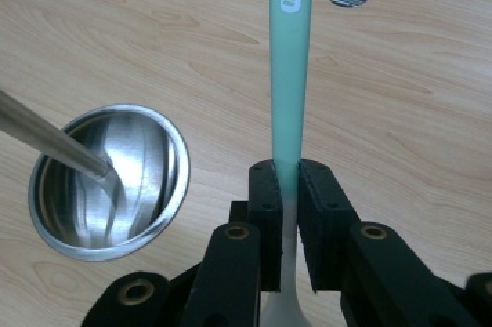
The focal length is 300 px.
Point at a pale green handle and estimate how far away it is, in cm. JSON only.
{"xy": [284, 111], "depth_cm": 9.0}
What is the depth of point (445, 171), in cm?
25.4
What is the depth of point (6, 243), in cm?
25.7
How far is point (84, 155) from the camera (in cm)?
23.1
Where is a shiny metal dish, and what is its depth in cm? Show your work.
Location: (97, 226)
Opposite edges: (49, 243), (169, 123)
Apparent span = √((169 − 49)² + (243 − 123)²) = 170 px
True span ≈ 14.3 cm
Distance = focal length × true span / apparent span = 300 × 14.3 / 170 = 25.2 cm
